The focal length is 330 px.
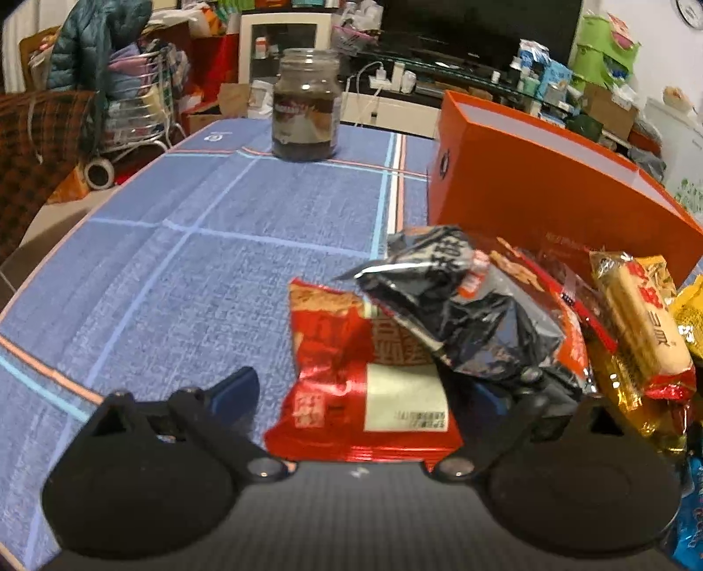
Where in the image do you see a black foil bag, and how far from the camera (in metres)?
[465, 303], 0.110 metres

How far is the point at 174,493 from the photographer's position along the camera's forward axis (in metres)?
0.04

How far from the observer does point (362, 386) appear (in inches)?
5.08

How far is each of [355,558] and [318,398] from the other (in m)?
0.09

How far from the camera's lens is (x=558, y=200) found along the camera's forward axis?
0.20 m

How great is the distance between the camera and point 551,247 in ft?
0.75

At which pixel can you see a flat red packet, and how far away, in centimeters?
[364,373], 13.3 centimeters

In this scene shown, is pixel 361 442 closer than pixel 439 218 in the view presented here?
Yes

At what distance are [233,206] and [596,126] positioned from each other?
1.60 metres

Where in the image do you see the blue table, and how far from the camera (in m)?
(197,263), 0.210 m

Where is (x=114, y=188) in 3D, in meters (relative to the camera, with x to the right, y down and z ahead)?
(-1.027, -0.428, 1.014)

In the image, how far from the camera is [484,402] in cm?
10.7

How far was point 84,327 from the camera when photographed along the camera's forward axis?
155 millimetres

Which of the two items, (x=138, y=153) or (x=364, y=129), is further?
(x=138, y=153)

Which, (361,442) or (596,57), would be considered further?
(596,57)

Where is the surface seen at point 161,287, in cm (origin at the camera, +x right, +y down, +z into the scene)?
(-13.4, -0.3, 18.9)

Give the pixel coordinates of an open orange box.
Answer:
[548, 193]

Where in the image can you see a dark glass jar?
(306,110)

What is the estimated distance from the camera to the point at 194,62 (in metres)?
1.14

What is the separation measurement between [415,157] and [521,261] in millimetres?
307

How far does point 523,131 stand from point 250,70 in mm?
1611

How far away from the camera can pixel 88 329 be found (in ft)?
0.51
